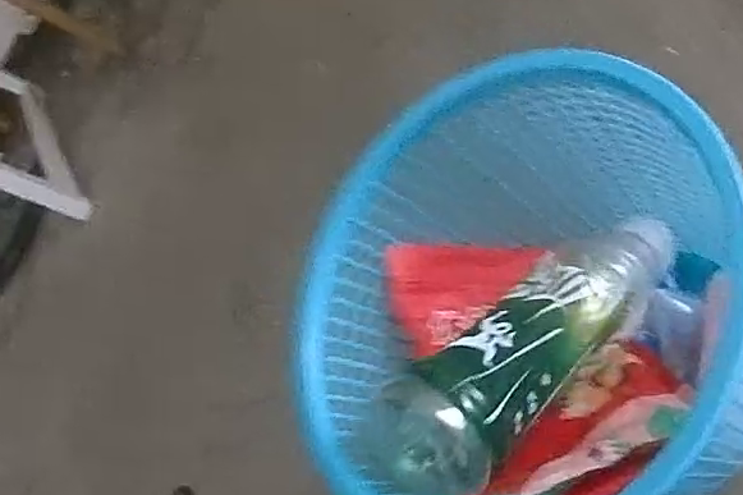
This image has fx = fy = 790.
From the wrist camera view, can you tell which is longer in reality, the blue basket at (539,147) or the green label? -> The blue basket
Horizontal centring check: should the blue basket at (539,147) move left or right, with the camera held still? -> Left
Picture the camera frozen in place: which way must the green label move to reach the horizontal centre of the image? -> Left
